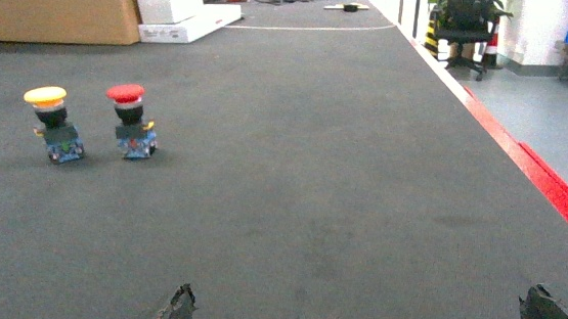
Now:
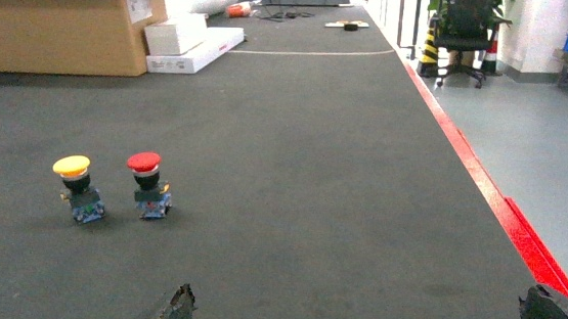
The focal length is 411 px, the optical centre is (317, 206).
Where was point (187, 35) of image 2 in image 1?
[182, 6]
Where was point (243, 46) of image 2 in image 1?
[239, 23]
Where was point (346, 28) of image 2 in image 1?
[346, 9]
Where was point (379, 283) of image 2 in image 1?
[384, 215]
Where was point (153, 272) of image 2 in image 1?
[132, 204]
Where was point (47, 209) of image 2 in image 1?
[21, 150]
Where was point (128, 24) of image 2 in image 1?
out of view
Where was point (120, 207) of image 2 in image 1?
[101, 148]
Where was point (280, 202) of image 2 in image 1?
[276, 146]
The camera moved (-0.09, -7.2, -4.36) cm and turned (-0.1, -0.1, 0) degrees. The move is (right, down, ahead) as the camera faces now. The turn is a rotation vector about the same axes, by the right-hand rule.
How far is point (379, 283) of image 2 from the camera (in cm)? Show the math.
Same point in image 1: (384, 215)
Lens distortion: small
With the camera's turn undone = (384, 215) rotated by (0.1, 0.1, 0) degrees = (385, 214)
Parallax in y = 214 - 283 = -69 px
Pixels from centre = 214 - 206 = 8 px
Depth = (focal length * move down - pixels from centre * move ahead) / parallax = (411 * (-7.2) - 8 * (-4.36)) / (-69) = (-2959.2 - (-34.88)) / (-69) = -2924.32 / (-69) = 42.4 cm
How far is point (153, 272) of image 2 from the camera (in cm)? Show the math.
Same point in image 1: (132, 204)
Lens distortion: small
With the camera's turn undone = (132, 204) rotated by (0.1, 0.1, 0) degrees = (133, 203)
Parallax in y = 203 - 272 = -69 px
Pixels from centre = 203 - 206 = -3 px
Depth = (focal length * move down - pixels from centre * move ahead) / parallax = (411 * (-7.2) - (-3) * (-4.36)) / (-69) = (-2959.2 - 13.08) / (-69) = -2972.28 / (-69) = 43.1 cm
